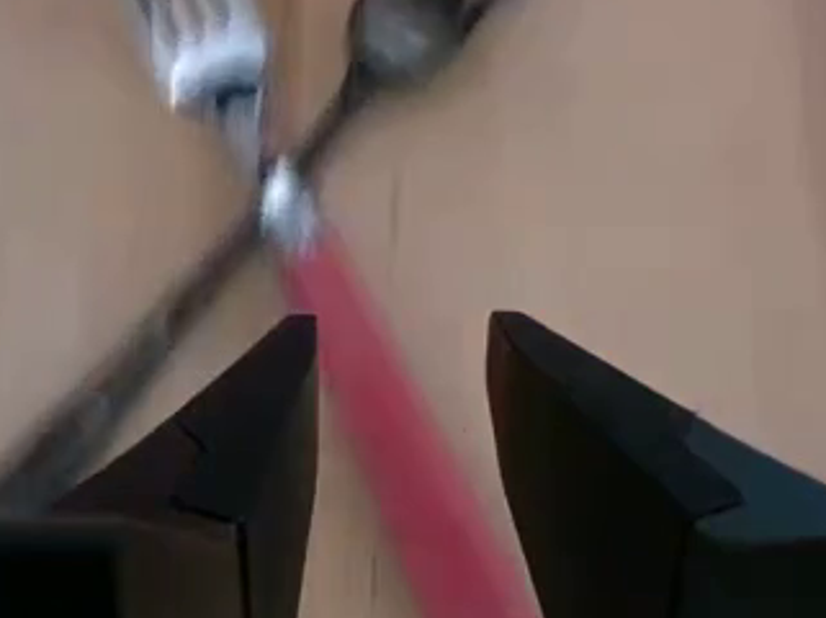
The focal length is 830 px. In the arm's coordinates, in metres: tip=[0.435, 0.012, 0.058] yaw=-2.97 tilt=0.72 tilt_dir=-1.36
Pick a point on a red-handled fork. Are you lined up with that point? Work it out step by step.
Red-handled fork: pixel (366, 377)
Spot straight below the gripper: (395, 400)
Offset right in the picture ≈ -0.006 m
Offset up in the picture ≈ 0.004 m
Picture right, in the arm's axes = (cos(yaw), sin(yaw)) = (cos(-2.97), sin(-2.97)) = (-0.985, -0.171)
Picture up, in the arm's axes = (-sin(yaw), cos(yaw)) = (0.171, -0.985)
Move = offset right × picture right + offset up × picture up = -0.006 × (-0.985, -0.171) + 0.004 × (0.171, -0.985) = (0.007, -0.003) m
Target = tip + move = (0.435, 0.012) + (0.007, -0.003) = (0.442, 0.009) m
Distance to move = √(0.007² + (-0.003)²) = 0.008 m
Lined up (within 0.02 m)? 0.008 < 0.02, so yes
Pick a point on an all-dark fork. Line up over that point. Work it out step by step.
All-dark fork: pixel (392, 29)
Spot straight below the gripper: (395, 400)
Offset right in the picture ≈ 0.000 m
Offset up in the picture ≈ 0.076 m
Picture right, in the arm's axes = (cos(yaw), sin(yaw)) = (cos(-2.97), sin(-2.97)) = (-0.985, -0.171)
Picture up, in the arm's axes = (-sin(yaw), cos(yaw)) = (0.171, -0.985)
Move = offset right × picture right + offset up × picture up = 0.000 × (-0.985, -0.171) + 0.076 × (0.171, -0.985) = (0.013, -0.075) m
Target = tip + move = (0.435, 0.012) + (0.013, -0.075) = (0.448, -0.063) m
Distance to move = √(0.013² + (-0.075)²) = 0.076 m
Lined up before the move (within 0.02 m)? 0.076 ≥ 0.02, so no
